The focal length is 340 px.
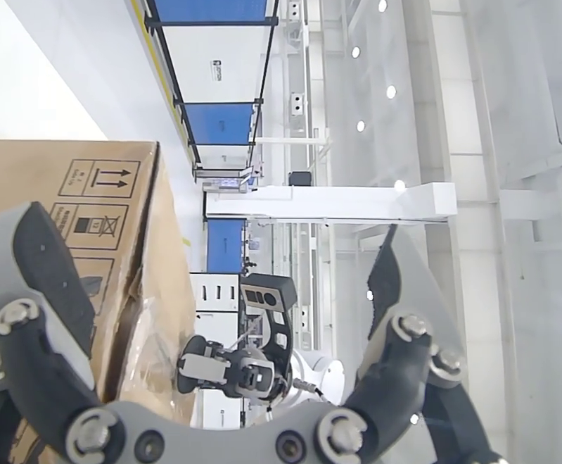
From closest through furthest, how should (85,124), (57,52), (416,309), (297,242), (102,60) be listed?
(416,309) → (85,124) → (57,52) → (102,60) → (297,242)

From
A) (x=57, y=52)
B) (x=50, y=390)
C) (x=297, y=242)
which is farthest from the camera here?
(x=297, y=242)

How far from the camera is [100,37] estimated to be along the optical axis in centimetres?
171.6

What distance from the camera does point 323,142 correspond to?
637.3cm

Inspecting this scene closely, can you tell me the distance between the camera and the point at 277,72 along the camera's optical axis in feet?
18.77

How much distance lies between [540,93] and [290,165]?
11.767 ft

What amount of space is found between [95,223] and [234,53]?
328.6 centimetres

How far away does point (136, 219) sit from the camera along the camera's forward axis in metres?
0.18

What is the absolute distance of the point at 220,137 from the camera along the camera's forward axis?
4.52 meters

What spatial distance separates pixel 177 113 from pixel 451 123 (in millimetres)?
3521

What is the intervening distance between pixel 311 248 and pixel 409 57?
363.2 cm

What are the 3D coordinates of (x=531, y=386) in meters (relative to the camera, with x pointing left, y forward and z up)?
(-2.629, 3.929, -1.635)

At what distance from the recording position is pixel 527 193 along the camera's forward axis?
164.61 inches

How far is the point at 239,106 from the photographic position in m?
3.84

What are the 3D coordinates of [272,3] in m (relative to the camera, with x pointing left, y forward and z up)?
(0.051, 2.515, 1.785)

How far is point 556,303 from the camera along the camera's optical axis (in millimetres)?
3735

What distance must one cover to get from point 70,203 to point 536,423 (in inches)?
195.55

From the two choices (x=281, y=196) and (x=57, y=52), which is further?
(x=281, y=196)

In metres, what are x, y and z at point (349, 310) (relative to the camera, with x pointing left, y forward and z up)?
(-1.256, 6.640, -1.457)

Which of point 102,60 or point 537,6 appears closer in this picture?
point 102,60

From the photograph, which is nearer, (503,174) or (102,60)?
(102,60)

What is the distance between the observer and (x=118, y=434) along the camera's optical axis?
0.187 ft

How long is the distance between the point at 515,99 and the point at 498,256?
1.89 meters
